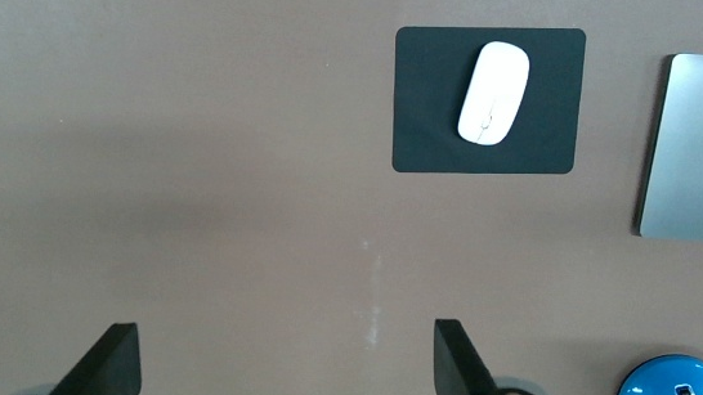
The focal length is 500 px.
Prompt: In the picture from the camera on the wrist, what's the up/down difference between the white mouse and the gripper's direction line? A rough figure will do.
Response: Up 10 centimeters

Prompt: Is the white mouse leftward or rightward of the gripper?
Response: Right

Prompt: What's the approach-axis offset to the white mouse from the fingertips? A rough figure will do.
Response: 37 centimeters

